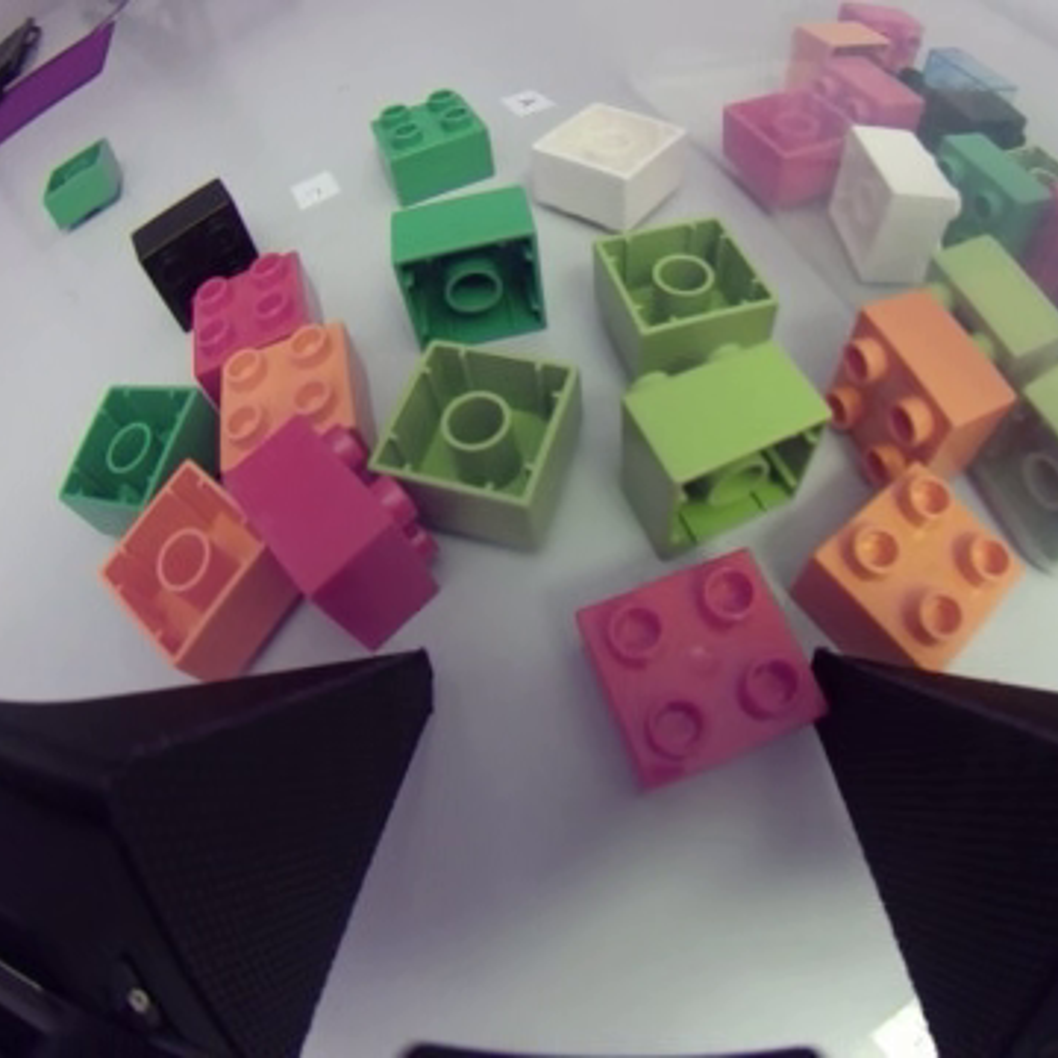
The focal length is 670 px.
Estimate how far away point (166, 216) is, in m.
0.144
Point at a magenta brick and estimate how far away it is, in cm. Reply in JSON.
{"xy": [700, 665], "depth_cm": 10.1}
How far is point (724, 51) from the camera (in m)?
0.153
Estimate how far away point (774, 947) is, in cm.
9.5
